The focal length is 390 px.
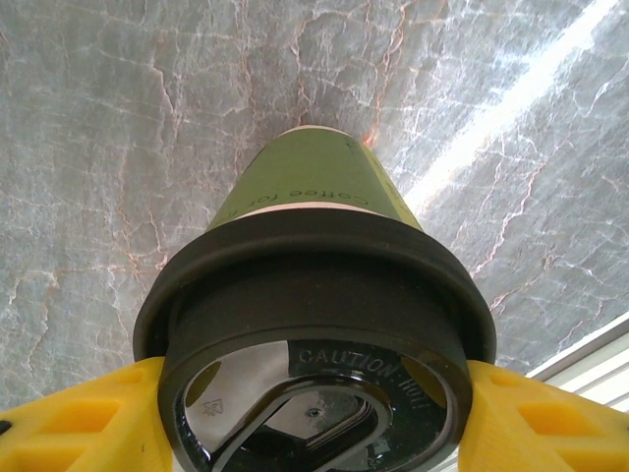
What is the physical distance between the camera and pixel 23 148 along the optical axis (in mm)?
180

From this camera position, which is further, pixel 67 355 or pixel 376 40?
pixel 67 355

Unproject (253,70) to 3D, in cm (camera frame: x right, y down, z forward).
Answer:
(-2.3, -6.9, 16.0)

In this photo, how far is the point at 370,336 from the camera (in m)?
0.067

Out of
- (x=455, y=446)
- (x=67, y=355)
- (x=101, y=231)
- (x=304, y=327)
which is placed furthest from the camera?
(x=67, y=355)

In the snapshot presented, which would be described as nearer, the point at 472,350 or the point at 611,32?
the point at 472,350

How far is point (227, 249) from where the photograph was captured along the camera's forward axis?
7.5cm

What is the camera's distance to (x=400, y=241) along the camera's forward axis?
0.076 m

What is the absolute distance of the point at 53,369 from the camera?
26.9 centimetres

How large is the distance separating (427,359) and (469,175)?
0.135 meters

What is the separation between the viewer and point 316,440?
96mm

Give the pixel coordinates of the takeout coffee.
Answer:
(313,197)

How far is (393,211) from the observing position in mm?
96

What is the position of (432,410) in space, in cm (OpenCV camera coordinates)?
(2.8, 3.9, 8.7)

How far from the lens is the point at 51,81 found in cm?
16.3

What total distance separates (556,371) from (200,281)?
273mm

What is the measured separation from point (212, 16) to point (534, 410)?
16.2 cm

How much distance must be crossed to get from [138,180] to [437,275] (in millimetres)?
159
